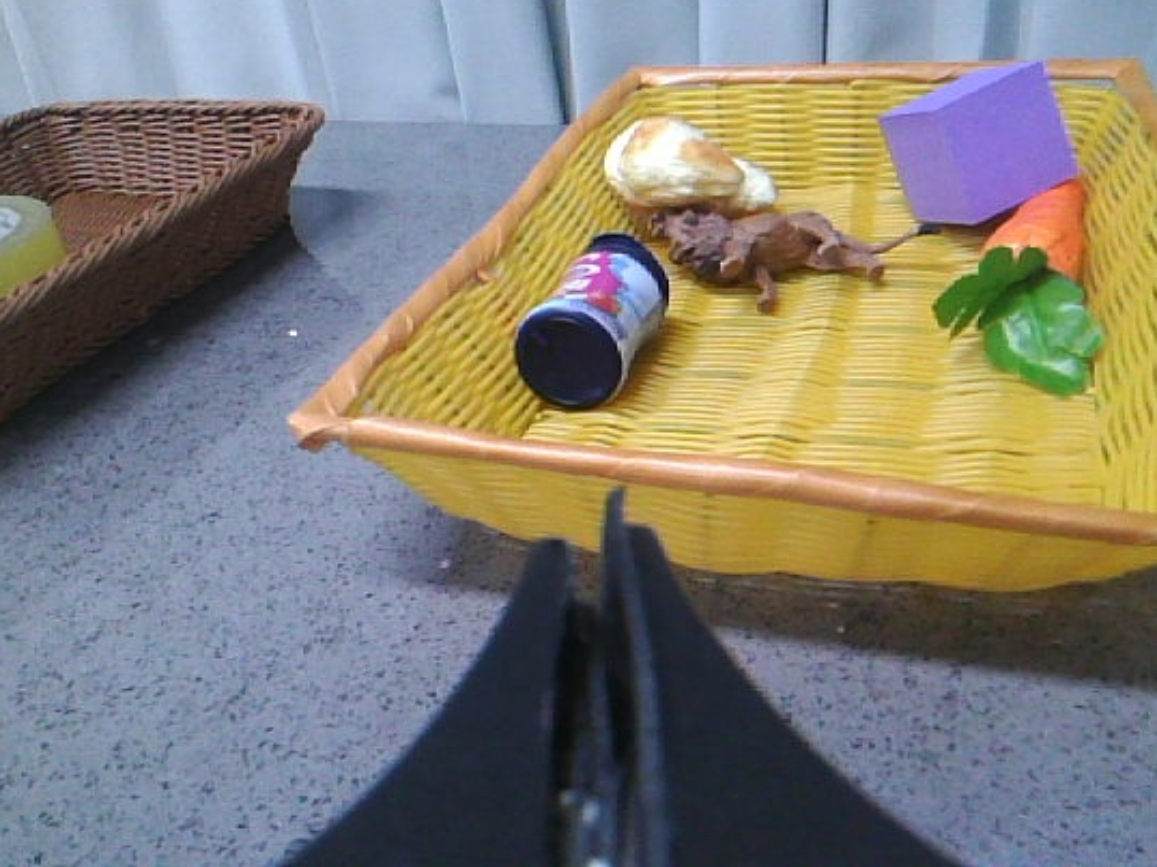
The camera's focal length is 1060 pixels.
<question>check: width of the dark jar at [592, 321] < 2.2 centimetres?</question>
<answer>No</answer>
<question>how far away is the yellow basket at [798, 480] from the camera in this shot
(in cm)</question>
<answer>28.8</answer>
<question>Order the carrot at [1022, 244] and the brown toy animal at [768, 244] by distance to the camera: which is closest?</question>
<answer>carrot</answer>
